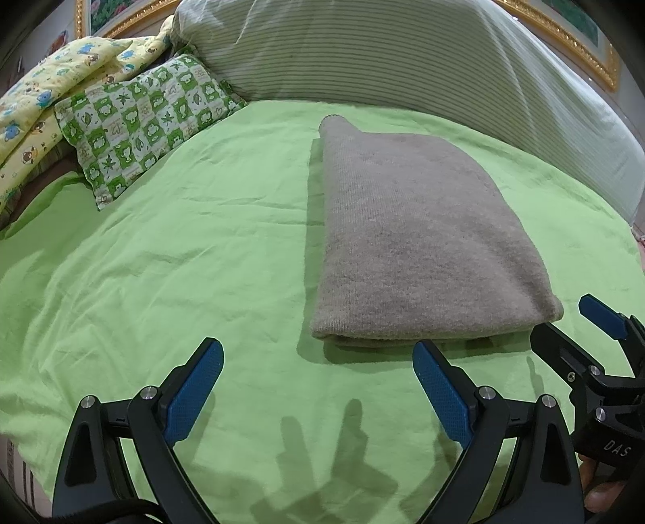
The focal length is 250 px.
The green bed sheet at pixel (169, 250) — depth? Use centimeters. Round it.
I'd say 23 cm.
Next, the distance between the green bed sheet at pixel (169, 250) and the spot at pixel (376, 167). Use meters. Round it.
About 0.23 m.
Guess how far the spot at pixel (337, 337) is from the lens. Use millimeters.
Estimated at 168 mm.
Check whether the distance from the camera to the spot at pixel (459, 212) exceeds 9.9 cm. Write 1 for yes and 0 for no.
1
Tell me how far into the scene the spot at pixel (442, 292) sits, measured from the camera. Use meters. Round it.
0.16 m.
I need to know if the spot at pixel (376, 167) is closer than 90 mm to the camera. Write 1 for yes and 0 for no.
0
